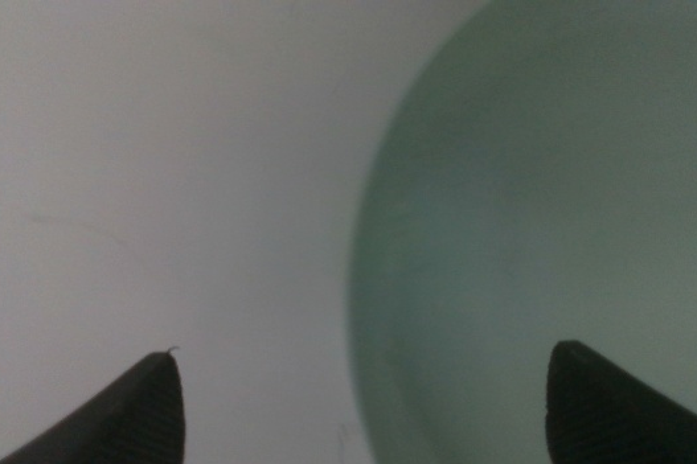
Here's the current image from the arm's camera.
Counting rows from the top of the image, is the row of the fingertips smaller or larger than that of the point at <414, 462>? The row number is smaller for the fingertips.
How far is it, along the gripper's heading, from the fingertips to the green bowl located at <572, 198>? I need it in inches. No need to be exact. Estimated 2in.
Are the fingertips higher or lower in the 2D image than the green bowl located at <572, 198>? In the 2D image, the fingertips appear lower than the green bowl located at <572, 198>.
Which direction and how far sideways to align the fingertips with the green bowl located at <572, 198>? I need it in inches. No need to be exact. Just about 2in to the right.
